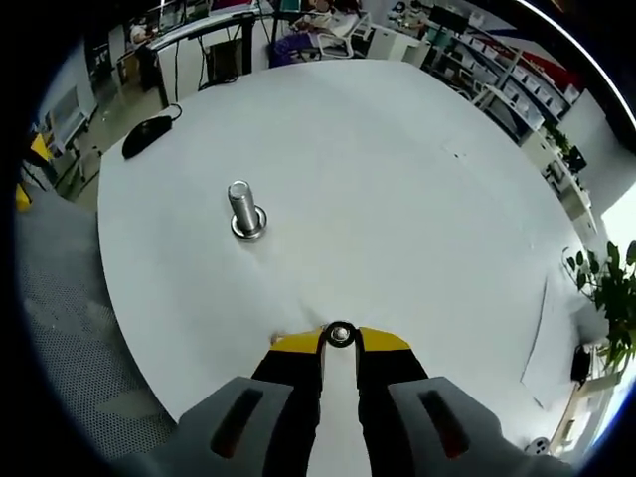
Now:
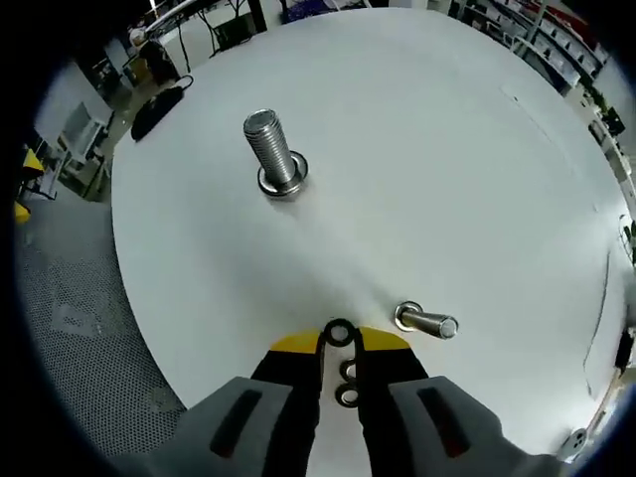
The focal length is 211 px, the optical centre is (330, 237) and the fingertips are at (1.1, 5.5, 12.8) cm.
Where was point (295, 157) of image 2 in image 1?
[259, 211]
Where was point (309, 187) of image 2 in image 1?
[268, 232]
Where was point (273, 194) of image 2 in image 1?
[241, 236]
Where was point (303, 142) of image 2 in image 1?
[267, 187]
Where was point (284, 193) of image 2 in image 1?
[249, 237]
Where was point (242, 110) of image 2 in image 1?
[219, 158]
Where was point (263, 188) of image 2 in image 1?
[234, 230]
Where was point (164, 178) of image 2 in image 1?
[151, 203]
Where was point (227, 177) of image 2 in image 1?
[205, 216]
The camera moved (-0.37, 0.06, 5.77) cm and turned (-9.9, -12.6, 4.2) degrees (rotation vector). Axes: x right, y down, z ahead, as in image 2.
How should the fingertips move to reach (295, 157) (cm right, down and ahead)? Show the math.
Match in image 1: (259, 211)
Lens distortion: too large to triangulate
Estimated depth: about 13.7 cm
Right of the camera: about -2.4 cm
Down from the camera: about -5.6 cm
From the fingertips = (right, down, depth) - fingertips = (-2.4, -5.6, 13.7) - (1.1, 5.5, 12.8) = (-3.5, -11.1, 0.9) cm
Is that point where the fingertips would close? no
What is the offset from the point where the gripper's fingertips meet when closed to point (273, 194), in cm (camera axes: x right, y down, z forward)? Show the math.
Match in image 1: (241, 236)
Lens distortion: too large to triangulate
Estimated depth: about 13.6 cm
Right of the camera: about -3.8 cm
Down from the camera: about -2.9 cm
From the fingertips = (right, down, depth) - fingertips = (-3.8, -2.9, 13.6) - (1.1, 5.5, 12.8) = (-4.9, -8.4, 0.8) cm
Is that point where the fingertips would close? no
